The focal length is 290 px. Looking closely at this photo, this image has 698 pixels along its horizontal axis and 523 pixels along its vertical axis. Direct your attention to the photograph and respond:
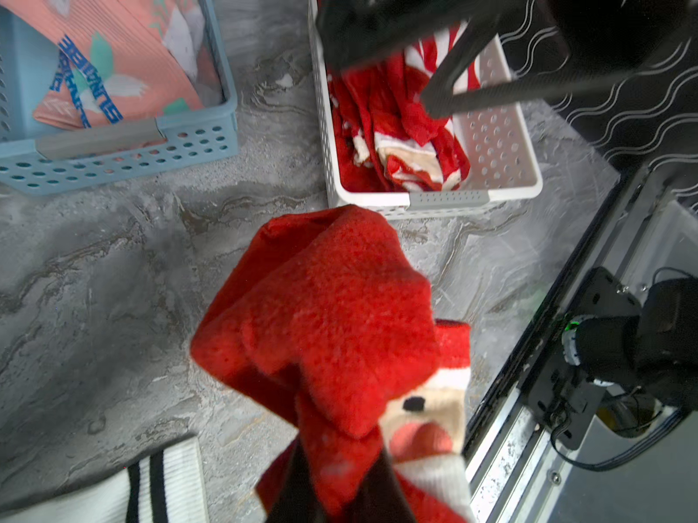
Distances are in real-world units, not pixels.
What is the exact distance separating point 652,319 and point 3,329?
0.548 meters

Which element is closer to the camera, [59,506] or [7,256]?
[59,506]

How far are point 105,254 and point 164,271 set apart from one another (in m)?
0.054

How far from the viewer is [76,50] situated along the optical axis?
0.823 feet

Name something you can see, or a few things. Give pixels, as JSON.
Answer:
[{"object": "fuzzy red sock", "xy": [328, 317]}]

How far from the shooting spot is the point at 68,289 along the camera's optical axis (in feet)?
0.838

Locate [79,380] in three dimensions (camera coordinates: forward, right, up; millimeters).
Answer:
(244, -225, -93)

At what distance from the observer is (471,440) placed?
0.985ft

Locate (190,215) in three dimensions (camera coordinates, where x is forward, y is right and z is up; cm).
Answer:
(29.0, -16.0, 4.4)

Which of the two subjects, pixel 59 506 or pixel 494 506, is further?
pixel 494 506

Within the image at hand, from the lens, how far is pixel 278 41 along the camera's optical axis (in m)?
0.357

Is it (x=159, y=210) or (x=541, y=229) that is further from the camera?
(x=541, y=229)

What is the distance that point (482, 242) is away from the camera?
0.354 meters

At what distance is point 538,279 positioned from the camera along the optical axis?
0.359m

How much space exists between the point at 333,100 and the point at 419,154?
11.5 centimetres

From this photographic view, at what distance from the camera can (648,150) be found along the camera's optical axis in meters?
0.431

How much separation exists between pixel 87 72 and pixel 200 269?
196 mm

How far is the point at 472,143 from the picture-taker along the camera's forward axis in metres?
0.364
